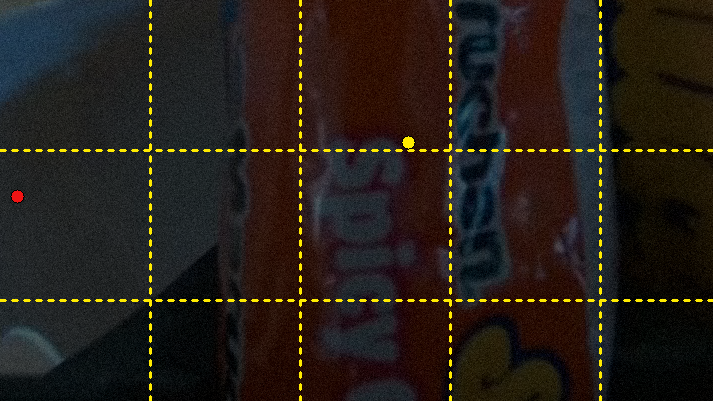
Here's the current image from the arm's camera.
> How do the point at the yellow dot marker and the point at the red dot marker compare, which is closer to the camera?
The point at the yellow dot marker
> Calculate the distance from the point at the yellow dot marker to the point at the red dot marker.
About 0.12 m
